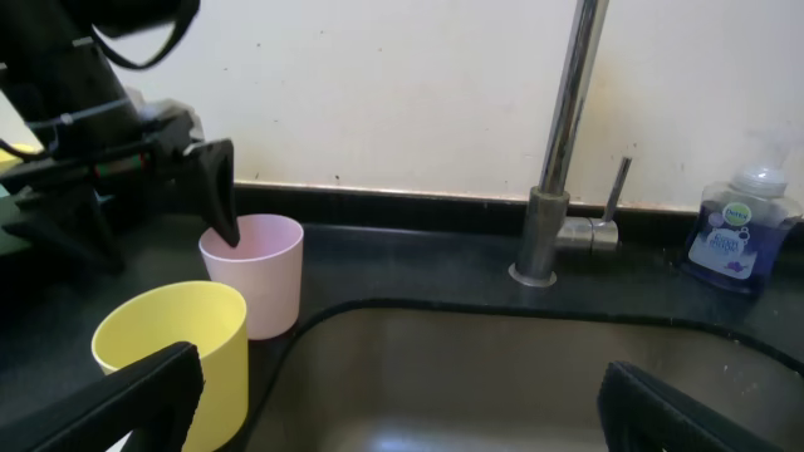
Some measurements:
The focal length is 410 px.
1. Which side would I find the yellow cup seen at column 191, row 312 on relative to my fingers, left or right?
Left.
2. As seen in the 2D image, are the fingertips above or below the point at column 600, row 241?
Below.
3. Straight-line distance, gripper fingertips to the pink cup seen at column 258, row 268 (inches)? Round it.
9 inches.
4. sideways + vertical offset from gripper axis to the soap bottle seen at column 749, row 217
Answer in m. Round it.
Right 0.33 metres; down 0.10 metres.
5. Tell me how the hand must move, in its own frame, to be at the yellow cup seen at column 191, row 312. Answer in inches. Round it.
Left 5 inches; down 4 inches; forward 5 inches.
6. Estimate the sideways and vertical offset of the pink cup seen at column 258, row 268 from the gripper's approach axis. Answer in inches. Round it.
Left 4 inches; down 3 inches.
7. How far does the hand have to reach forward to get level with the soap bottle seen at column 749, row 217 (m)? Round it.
0.29 metres.
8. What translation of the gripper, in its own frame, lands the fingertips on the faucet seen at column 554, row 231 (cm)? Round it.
Right 14 centimetres; down 11 centimetres; forward 28 centimetres.
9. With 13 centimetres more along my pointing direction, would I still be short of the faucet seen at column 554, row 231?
Yes.
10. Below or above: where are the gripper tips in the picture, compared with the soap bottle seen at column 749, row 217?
Below.
